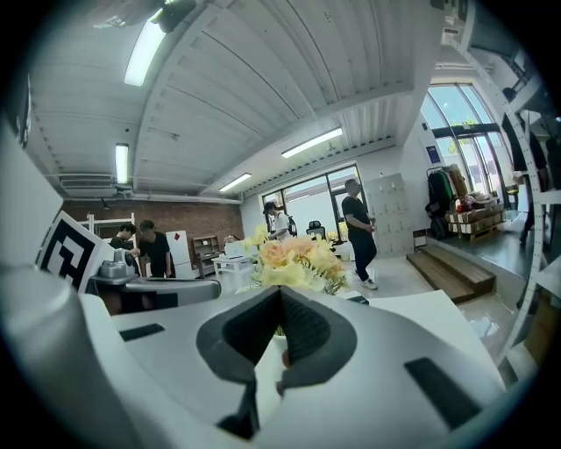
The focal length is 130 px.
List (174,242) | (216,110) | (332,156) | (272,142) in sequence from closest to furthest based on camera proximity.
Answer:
(216,110) < (272,142) < (174,242) < (332,156)

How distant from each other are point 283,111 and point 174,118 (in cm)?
162.5

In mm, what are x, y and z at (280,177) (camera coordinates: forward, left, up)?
(4272, -11, 1498)

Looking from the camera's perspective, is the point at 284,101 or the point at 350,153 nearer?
the point at 284,101

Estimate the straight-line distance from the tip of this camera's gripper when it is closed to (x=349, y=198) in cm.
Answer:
183.8

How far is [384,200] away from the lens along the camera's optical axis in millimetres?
2451

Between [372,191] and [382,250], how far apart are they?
4.381 ft

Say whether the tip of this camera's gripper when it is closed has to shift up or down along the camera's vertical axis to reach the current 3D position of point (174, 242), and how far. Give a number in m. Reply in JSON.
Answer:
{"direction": "down", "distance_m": 0.449}

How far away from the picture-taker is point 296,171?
13.023 feet

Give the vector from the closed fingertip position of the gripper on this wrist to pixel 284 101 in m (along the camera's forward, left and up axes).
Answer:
(1.401, -0.062, 1.797)

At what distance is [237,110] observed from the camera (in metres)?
1.511

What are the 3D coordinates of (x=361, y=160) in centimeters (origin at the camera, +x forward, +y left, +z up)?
(305.6, -218.6, 168.9)

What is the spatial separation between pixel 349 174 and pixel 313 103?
242.6 cm

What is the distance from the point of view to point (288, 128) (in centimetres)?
200.1

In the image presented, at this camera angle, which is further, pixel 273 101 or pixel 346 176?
pixel 346 176

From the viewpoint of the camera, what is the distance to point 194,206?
3.924 metres

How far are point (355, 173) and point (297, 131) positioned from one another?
233.1cm

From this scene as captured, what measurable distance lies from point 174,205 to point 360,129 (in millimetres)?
5320

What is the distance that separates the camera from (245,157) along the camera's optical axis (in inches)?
101.00

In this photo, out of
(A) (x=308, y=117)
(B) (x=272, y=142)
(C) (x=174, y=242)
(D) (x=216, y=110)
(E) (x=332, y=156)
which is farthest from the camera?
(E) (x=332, y=156)

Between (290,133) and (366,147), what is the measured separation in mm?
2308

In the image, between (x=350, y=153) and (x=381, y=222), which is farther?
(x=350, y=153)

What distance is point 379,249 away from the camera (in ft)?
8.340

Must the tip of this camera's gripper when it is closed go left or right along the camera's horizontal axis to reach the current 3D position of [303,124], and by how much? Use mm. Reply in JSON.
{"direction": "right", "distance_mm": 384}

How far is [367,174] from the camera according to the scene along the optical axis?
300.6cm

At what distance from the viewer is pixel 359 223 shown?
1.527 meters

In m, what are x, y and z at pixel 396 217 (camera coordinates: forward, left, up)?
(2.315, -2.501, 0.099)
